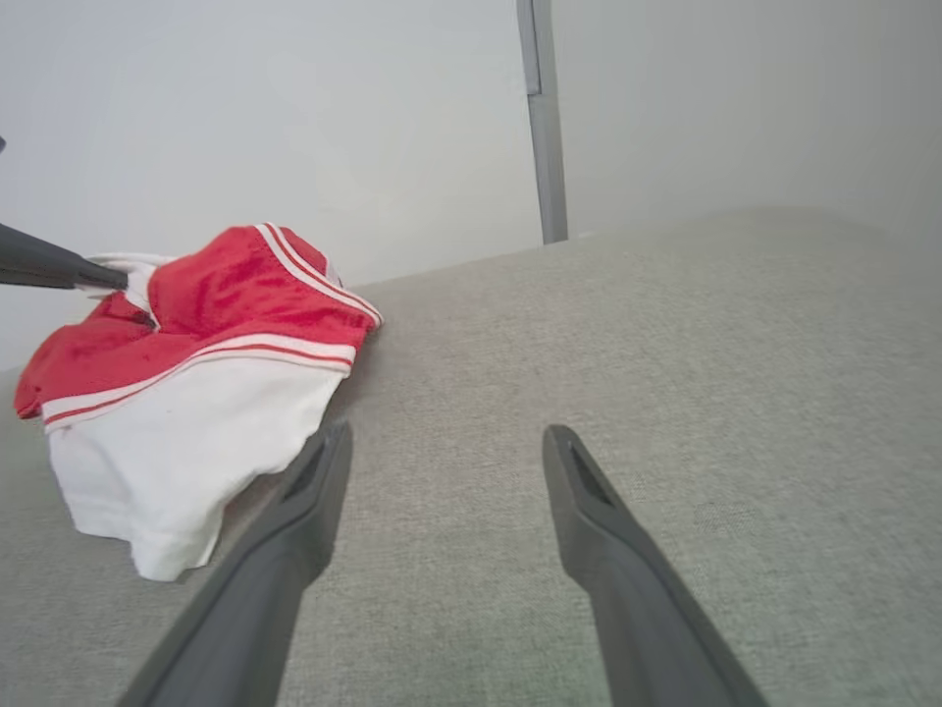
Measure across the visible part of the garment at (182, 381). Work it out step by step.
Physical size ≈ 19.5 cm
Edge pixels: (76, 528), (291, 231)
Size in the image = √((291 - 76)² + (528 - 231)²) = 367 px
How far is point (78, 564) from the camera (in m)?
0.218
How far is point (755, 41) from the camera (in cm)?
51.0
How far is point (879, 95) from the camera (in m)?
0.538
